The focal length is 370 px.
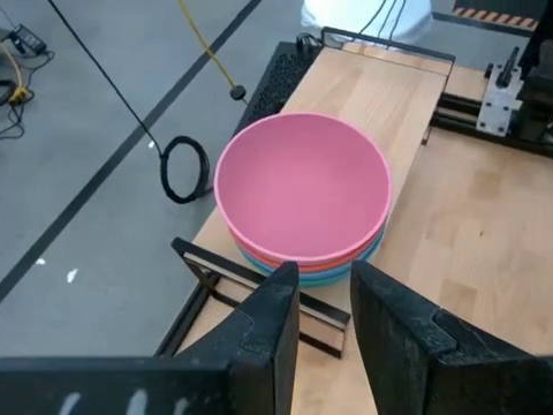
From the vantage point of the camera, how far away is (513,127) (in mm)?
622

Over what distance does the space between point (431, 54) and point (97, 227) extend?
152.8 cm

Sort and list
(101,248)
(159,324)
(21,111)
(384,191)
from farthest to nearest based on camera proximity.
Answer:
1. (21,111)
2. (101,248)
3. (159,324)
4. (384,191)

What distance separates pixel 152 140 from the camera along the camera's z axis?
1.894 m

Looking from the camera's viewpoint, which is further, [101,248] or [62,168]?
[62,168]

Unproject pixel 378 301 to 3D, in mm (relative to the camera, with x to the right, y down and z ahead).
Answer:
(22, 20, 78)

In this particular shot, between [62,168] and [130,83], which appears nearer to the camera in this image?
[62,168]

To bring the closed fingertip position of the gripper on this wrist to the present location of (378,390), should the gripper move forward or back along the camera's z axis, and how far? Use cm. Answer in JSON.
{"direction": "back", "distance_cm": 2.8}

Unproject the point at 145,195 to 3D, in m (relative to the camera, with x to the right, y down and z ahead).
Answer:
(-0.590, -0.054, 1.721)

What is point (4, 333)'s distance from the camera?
144.9 centimetres

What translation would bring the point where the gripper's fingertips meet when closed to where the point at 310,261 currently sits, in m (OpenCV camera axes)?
(0.011, 0.021, 0.176)

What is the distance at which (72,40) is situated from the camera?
7.986 feet

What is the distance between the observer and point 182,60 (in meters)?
2.225

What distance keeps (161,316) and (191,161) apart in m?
0.685

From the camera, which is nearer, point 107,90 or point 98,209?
point 98,209

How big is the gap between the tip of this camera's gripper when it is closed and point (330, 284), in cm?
23.9

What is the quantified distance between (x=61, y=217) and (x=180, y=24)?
145.7cm

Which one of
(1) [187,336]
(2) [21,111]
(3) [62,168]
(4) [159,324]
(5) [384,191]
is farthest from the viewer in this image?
(2) [21,111]

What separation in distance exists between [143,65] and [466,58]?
181.7 centimetres

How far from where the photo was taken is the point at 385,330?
7.6 cm

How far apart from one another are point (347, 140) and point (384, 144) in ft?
0.515

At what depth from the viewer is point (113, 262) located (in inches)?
61.44

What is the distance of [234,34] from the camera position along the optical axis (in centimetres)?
232.4

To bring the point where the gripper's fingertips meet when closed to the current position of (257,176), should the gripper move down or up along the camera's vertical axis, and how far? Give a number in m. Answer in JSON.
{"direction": "up", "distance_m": 0.050}

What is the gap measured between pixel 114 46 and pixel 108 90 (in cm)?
41.3

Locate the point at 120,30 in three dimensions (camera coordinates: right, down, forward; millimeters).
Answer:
(-1006, -1143, 2458)

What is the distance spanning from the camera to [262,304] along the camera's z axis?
0.074 m
